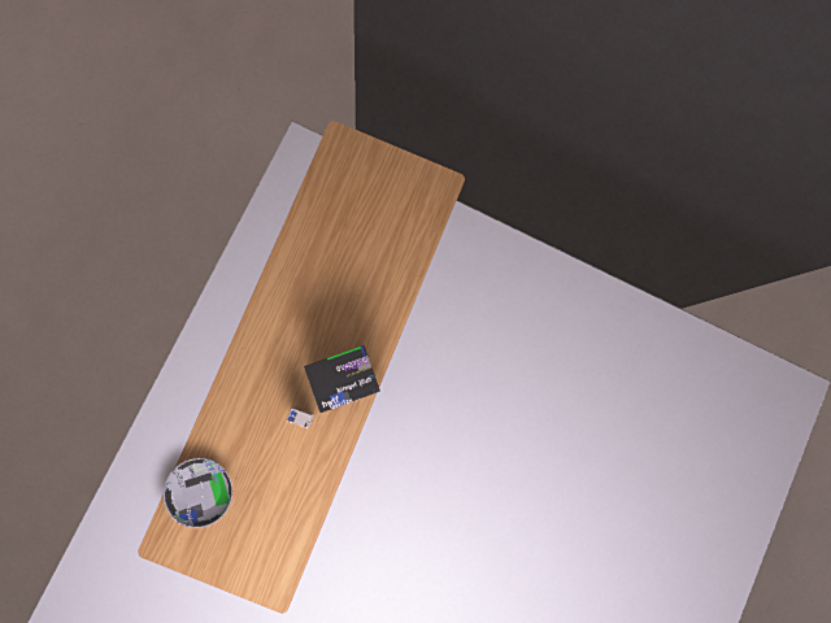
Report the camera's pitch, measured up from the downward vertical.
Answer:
8°.
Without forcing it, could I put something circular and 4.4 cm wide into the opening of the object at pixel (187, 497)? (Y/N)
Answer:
Y.
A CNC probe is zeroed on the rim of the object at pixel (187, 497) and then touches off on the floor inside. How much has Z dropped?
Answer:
1.9 cm.
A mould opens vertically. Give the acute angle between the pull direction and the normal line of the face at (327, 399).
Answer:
0°.
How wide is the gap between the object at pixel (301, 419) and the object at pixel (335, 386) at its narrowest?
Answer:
1.1 cm.
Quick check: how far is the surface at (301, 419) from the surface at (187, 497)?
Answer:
19.4 cm.
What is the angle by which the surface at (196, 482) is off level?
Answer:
0°.
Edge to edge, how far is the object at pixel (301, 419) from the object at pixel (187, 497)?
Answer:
10.3 cm.
